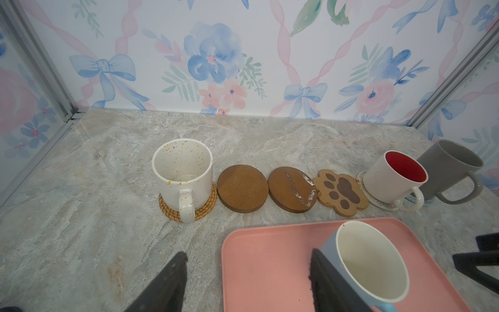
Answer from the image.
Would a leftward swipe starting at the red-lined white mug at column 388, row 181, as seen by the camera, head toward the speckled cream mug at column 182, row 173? yes
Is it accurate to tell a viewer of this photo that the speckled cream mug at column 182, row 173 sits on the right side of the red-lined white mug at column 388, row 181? no
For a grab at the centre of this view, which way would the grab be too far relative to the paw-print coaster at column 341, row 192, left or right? left
